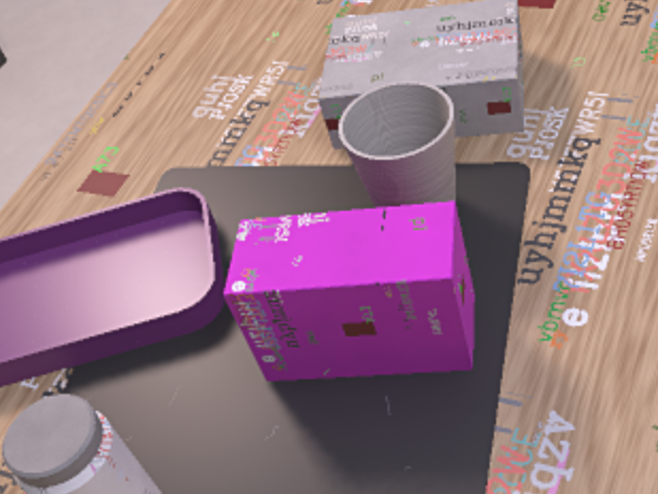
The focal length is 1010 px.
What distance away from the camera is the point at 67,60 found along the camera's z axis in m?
2.645

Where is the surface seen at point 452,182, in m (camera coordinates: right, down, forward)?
(0.093, -0.049, 0.762)

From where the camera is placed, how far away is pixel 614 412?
64.3 cm

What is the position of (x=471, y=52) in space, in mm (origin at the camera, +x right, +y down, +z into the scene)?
(118, -161, 838)

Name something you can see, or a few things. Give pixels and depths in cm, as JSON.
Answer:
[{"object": "tray", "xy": [84, 290], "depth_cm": 83.4}, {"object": "box", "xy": [437, 56], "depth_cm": 84.5}]

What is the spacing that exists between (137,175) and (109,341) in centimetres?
20.6

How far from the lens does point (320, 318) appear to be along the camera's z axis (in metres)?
0.665

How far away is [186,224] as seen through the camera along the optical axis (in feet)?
2.816

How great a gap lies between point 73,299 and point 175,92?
26.2 cm

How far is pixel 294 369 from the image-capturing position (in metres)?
0.712

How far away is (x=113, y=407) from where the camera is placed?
2.449 ft

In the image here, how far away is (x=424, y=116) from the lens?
30.46 inches

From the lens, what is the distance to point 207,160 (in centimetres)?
91.6
